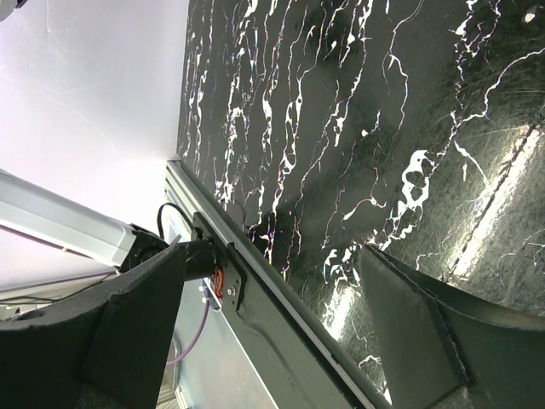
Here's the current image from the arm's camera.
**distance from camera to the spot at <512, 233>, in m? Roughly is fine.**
0.19 meters

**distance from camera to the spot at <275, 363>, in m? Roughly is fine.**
0.43 meters

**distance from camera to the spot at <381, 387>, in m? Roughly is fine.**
0.29 meters

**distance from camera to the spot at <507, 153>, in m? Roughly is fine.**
0.19 meters

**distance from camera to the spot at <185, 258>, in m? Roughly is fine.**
0.15 meters

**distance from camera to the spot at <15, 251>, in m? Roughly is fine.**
0.68 meters

